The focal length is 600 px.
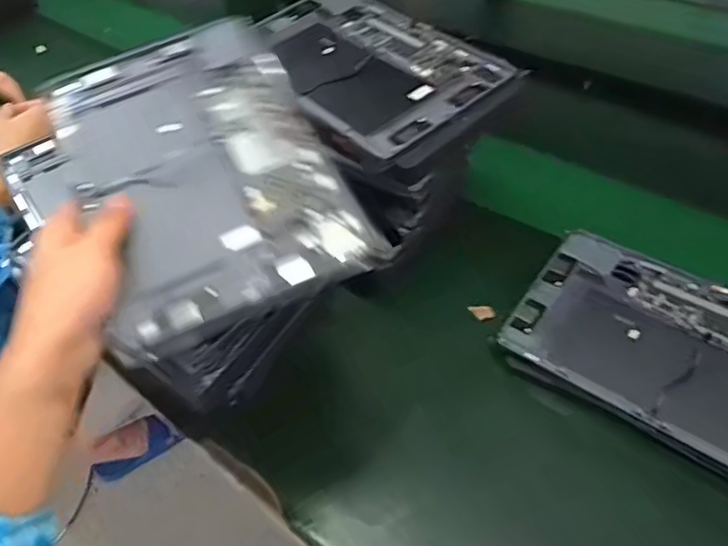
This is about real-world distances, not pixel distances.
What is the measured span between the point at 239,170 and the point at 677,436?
1.242 ft

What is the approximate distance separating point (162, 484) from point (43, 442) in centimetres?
91.5

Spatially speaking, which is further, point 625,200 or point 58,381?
point 625,200

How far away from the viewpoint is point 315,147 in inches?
16.57

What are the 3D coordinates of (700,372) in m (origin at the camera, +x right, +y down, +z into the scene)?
(0.265, 0.078, 0.532)

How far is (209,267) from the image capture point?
368 millimetres

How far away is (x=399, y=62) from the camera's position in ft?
1.901

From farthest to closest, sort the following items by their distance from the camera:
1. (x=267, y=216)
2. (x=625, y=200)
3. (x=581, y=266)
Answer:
1. (x=625, y=200)
2. (x=581, y=266)
3. (x=267, y=216)

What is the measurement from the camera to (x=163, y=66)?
461 millimetres

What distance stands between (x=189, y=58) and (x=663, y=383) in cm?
46.3

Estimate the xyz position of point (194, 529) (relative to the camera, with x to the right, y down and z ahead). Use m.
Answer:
(-0.318, 0.473, 1.107)

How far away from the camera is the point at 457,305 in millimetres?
585

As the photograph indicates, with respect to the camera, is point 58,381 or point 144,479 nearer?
point 58,381

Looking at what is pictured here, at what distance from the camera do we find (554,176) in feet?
2.374

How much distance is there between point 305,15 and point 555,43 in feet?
2.002

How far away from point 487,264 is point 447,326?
0.248 feet

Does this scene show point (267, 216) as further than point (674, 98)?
No

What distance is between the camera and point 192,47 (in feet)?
1.537

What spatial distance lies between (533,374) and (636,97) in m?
0.524

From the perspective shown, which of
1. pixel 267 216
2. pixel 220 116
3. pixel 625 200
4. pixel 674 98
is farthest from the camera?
pixel 674 98

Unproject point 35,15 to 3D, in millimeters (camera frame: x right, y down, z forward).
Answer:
(-601, -471, 1003)

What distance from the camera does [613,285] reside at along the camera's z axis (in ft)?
1.899

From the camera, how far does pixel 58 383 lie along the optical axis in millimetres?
319
